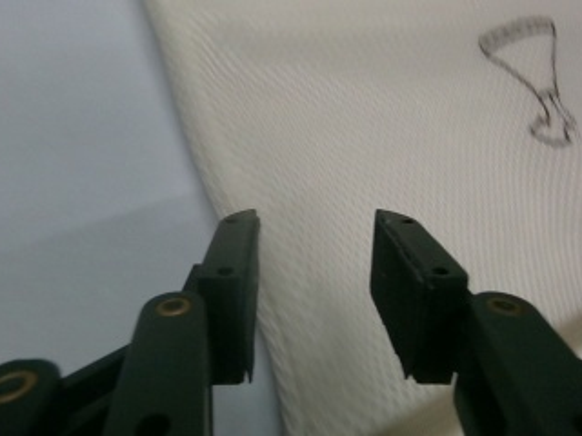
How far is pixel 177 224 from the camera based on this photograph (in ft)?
0.445

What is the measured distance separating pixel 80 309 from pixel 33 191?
0.041m

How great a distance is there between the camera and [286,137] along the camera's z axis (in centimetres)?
16.8

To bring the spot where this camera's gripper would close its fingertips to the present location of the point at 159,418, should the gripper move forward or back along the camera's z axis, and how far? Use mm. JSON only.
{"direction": "back", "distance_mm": 66}

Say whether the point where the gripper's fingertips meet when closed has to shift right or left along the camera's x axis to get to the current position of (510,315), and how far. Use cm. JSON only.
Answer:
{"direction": "right", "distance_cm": 3.2}

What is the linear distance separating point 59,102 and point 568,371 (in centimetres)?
15.9

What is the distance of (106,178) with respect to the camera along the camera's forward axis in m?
0.133

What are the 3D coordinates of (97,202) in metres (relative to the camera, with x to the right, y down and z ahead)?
(-0.064, -0.005, 0.129)

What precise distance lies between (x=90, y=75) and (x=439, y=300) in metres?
0.143

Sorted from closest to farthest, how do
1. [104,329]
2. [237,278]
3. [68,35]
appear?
[237,278], [104,329], [68,35]

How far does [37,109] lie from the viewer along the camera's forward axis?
0.436ft

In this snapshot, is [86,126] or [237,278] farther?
[86,126]

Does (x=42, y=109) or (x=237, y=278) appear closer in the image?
(x=237, y=278)

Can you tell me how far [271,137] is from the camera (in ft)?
0.540

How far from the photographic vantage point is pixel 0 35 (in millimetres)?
138

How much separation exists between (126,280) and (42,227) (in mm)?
30

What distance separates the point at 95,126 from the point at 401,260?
0.116 metres

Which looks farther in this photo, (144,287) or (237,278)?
(144,287)

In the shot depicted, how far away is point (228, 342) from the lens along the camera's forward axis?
7.3 cm

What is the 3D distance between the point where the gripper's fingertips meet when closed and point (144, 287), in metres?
0.056

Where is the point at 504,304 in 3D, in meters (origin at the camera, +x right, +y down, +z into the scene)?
(0.039, 0.016, 0.072)

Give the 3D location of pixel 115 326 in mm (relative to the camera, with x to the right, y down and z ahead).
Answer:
(-53, 33, 117)

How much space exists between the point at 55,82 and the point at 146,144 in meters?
0.039

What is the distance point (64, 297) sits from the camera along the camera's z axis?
11.5 centimetres

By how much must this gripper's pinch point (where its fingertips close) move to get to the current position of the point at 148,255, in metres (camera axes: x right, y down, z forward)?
(-0.053, 0.005, 0.014)

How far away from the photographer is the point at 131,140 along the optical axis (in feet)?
0.464

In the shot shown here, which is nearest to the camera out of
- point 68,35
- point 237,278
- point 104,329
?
point 237,278
